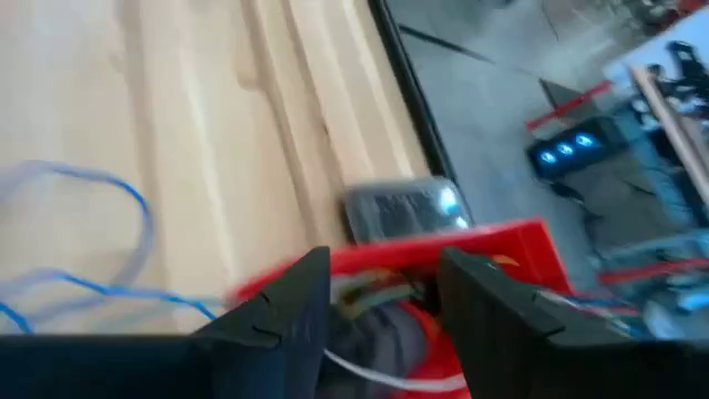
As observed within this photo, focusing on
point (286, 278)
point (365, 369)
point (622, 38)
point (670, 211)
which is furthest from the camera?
point (622, 38)

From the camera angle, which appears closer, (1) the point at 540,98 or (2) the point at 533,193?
(2) the point at 533,193

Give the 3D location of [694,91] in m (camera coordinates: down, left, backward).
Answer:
(-0.683, -2.217, -2.308)

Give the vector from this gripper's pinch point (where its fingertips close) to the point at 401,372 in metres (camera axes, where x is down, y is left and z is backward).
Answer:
(0.099, -0.022, -0.128)

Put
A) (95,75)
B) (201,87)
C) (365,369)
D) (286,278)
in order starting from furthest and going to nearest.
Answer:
(201,87), (95,75), (365,369), (286,278)

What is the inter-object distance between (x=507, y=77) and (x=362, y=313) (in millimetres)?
3066

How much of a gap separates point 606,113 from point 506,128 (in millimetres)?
633

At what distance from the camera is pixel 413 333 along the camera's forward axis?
26.7 centimetres

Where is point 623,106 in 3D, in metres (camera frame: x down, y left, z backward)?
(-0.620, -1.867, -2.449)

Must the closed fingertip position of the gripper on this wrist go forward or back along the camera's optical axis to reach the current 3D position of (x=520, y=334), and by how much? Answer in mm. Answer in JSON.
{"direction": "back", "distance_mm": 48}

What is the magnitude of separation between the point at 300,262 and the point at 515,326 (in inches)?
1.87

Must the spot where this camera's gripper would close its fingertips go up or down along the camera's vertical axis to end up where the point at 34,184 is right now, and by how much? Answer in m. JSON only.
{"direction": "up", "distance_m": 0.026}

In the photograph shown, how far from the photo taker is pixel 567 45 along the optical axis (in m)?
3.999

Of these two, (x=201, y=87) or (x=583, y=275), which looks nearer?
(x=201, y=87)

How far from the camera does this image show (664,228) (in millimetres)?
2396

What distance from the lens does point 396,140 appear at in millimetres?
432

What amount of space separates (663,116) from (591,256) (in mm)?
1010

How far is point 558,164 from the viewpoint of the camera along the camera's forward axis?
7.930 ft

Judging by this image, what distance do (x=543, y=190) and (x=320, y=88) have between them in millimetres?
2510

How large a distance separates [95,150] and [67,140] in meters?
0.016

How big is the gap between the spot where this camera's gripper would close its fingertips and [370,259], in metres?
0.121

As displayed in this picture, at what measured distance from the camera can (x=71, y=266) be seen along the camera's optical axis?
0.207m

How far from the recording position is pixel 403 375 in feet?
0.782

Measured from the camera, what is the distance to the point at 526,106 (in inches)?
111.78

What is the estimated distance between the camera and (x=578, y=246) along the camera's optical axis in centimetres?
248.8

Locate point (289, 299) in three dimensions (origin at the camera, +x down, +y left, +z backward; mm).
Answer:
(19, 12, -67)

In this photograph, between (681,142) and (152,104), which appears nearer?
(152,104)
